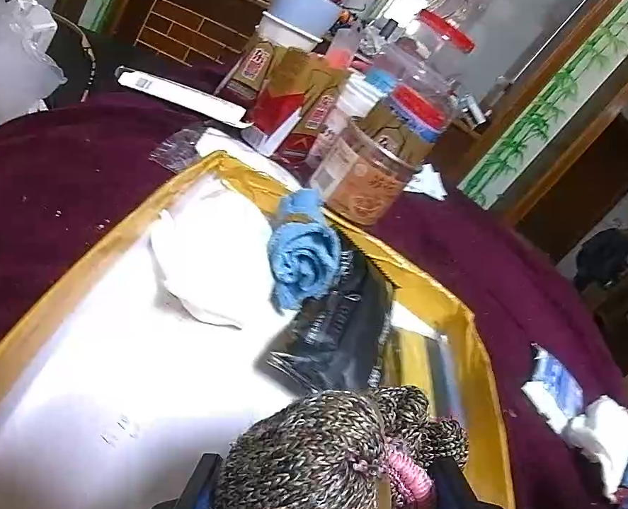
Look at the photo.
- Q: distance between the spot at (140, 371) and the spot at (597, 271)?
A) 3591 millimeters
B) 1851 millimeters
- A
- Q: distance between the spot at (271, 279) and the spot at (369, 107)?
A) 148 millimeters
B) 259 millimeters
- B
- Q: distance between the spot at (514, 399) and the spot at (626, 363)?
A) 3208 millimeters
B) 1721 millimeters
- A
